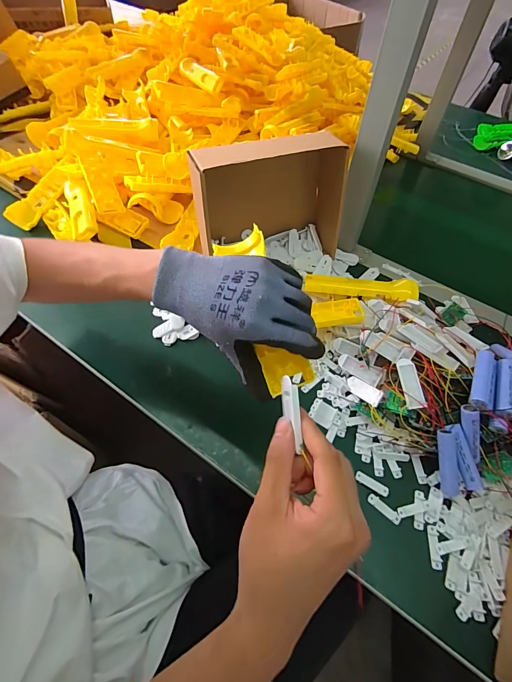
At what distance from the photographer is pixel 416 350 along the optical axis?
41.9 centimetres

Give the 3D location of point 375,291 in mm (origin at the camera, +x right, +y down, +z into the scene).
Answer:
(174, -75, 480)

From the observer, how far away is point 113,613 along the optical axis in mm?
384

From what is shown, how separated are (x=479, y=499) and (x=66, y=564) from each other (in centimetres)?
42.2

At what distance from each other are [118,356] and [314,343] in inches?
12.27

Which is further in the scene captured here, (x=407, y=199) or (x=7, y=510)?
(x=407, y=199)

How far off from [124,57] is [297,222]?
0.673 m

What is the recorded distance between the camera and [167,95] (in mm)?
682

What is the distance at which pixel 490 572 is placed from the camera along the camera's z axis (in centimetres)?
35.3

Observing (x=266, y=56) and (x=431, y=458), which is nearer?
(x=431, y=458)

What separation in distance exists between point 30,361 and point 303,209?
2.016ft

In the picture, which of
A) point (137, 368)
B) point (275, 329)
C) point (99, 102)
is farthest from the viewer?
point (99, 102)

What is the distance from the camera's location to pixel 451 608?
34.9cm

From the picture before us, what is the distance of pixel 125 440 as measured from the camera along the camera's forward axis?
0.768 meters

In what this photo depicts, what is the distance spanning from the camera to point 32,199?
60.6cm

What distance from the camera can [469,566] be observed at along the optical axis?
1.165 ft

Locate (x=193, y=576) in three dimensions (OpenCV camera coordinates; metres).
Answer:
(-0.071, 0.274, 0.453)

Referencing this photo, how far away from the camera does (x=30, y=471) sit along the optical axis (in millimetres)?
406

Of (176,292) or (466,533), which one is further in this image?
(466,533)

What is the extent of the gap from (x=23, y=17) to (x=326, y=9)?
1.256m

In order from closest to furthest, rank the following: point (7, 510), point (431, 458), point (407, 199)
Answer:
point (7, 510)
point (431, 458)
point (407, 199)

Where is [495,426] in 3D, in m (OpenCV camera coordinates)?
(0.259, 0.089, 0.368)

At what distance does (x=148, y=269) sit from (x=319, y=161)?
324 millimetres
